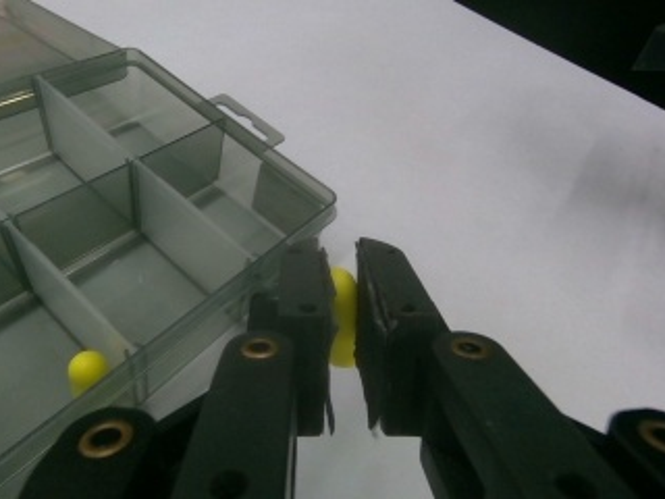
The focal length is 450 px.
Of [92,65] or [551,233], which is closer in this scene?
[92,65]

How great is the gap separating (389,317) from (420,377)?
0.011m

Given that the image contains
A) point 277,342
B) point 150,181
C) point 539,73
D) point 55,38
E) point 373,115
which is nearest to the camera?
point 277,342

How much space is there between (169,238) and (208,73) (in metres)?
0.152

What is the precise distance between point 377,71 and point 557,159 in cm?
14.5

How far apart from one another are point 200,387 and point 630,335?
21.6 cm

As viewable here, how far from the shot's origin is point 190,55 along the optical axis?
29.0 cm

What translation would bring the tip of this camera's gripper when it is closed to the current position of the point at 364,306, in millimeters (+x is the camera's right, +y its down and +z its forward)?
(6, 4, -24)

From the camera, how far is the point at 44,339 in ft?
0.495

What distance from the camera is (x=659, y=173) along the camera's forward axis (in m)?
0.362

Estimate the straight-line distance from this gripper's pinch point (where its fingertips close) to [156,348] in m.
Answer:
0.057

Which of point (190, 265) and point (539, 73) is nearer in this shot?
point (190, 265)

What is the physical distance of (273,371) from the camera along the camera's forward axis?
6.6 centimetres

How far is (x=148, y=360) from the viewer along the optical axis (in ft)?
0.416

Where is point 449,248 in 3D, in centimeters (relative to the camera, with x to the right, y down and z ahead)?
(6.1, -0.1, 24.4)

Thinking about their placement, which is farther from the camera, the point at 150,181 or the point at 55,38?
the point at 55,38

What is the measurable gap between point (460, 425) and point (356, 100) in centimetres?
27.8

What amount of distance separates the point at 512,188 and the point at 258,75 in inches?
7.09

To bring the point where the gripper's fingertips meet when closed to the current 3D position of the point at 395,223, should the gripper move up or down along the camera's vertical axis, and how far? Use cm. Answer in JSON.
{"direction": "up", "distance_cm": 2.1}

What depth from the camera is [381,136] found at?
29.3cm

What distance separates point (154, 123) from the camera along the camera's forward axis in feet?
0.735

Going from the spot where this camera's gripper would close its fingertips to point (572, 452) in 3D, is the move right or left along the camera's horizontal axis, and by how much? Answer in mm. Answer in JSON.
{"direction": "right", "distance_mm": 27}

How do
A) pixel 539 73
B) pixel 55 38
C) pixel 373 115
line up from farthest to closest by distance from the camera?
1. pixel 539 73
2. pixel 373 115
3. pixel 55 38

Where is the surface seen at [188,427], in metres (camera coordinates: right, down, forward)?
(-0.021, 0.026, 0.065)

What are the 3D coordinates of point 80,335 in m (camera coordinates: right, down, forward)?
(-0.086, 0.030, 0.147)

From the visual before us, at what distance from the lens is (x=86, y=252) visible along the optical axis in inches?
6.82

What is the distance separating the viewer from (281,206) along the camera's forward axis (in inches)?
7.90
